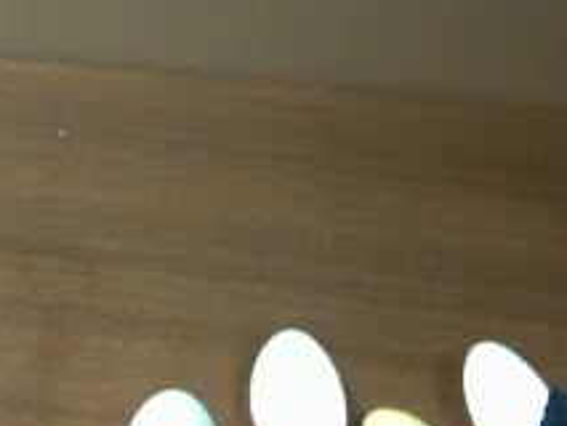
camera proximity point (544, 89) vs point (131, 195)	Point (131, 195)
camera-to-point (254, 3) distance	60 centimetres
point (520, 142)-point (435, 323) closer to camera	Point (435, 323)
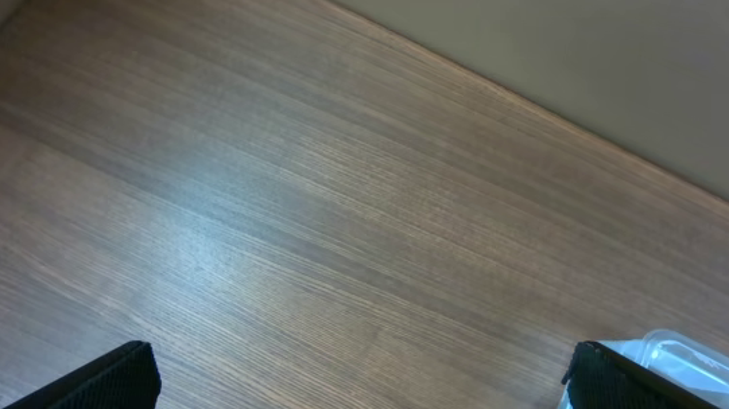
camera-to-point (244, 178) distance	42 centimetres
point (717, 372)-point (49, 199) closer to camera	Point (717, 372)
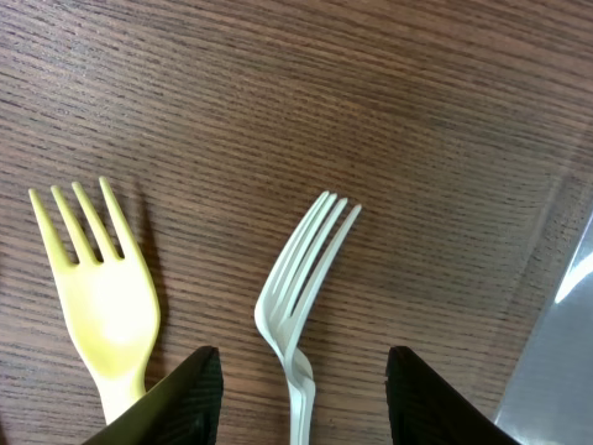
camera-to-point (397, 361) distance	9 centimetres
